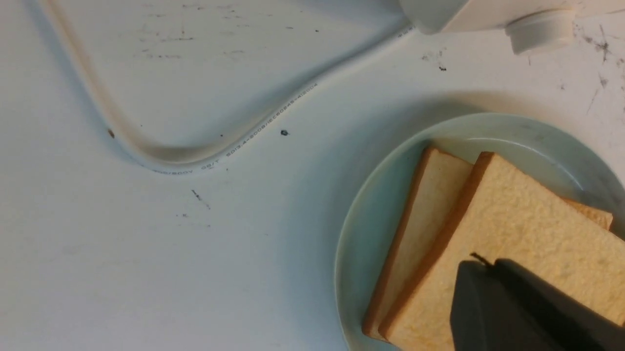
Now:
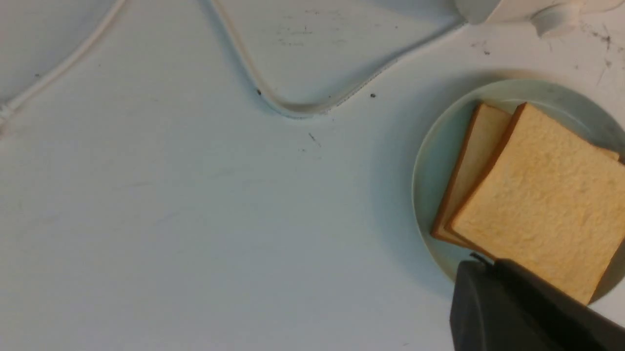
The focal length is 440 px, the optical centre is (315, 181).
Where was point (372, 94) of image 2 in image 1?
[283, 131]
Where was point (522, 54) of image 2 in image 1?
[490, 71]
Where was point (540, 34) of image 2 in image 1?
[517, 51]
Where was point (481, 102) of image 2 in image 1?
[432, 145]
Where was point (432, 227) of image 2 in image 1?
[364, 322]
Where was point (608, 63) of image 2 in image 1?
[603, 81]
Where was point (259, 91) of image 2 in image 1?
[111, 132]
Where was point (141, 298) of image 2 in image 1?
out of view
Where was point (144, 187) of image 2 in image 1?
out of view
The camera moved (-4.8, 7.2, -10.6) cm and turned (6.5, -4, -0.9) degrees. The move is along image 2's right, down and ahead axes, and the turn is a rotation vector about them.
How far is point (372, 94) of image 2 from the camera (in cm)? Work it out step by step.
Same point in image 1: (283, 131)
Lens distortion: small
With the camera's turn undone = (283, 131) rotated by (-6.5, 4, 0.9) degrees = (314, 181)
Shift in y = 181 - 94 = 87 px
Pixels from centre = 181 - 181 = 0 px
Depth = (focal length · move down - pixels from centre · move ahead) / shift = (440 · 7.2 - 0 · (-10.6)) / 87 = (3168 - 0) / 87 = 3168 / 87 = 36.4 cm
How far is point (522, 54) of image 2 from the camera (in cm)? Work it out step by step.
Same point in image 1: (490, 71)
Lens distortion: small
With the camera's turn undone = (490, 71) rotated by (-6.5, 4, 0.9) degrees = (524, 123)
Shift in y = 123 - 54 = 69 px
Pixels from centre = 123 - 181 = -58 px
Depth = (focal length · move down - pixels from centre · move ahead) / shift = (440 · 7.2 - (-58) · (-10.6)) / 69 = (3168 - 614.8) / 69 = 2553.2 / 69 = 37.0 cm
